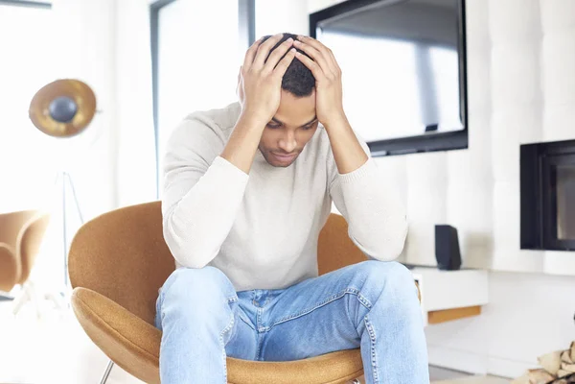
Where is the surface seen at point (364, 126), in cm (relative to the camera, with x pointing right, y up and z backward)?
(39, 33, -362)

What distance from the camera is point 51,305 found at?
5684 millimetres

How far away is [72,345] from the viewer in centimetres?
399

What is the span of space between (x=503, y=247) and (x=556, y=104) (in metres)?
0.59

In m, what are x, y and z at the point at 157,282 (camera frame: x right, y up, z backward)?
(-0.36, -0.25, -1.98)

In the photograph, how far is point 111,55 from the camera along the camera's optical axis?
6.72 metres

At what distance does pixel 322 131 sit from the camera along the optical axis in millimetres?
1751

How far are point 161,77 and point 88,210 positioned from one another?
1352 mm

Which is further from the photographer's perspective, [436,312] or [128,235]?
[436,312]

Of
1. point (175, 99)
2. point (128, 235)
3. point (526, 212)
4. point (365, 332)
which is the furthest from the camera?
point (175, 99)

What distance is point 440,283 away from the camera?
9.61ft

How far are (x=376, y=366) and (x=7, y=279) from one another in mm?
3713

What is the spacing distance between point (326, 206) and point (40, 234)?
339 centimetres

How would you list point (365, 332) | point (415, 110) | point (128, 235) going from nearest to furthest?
point (365, 332) < point (128, 235) < point (415, 110)

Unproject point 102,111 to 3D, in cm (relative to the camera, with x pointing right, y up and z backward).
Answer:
(-154, 67, -602)

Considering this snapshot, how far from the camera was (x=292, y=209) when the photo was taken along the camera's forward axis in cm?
165

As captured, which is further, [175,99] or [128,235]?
[175,99]

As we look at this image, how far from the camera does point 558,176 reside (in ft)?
8.95

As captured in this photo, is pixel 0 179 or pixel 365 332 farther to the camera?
pixel 0 179

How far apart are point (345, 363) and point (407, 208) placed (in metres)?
1.92

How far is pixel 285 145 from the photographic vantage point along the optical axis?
5.02 ft

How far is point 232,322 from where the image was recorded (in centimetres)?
138

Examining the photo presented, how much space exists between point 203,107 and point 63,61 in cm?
173
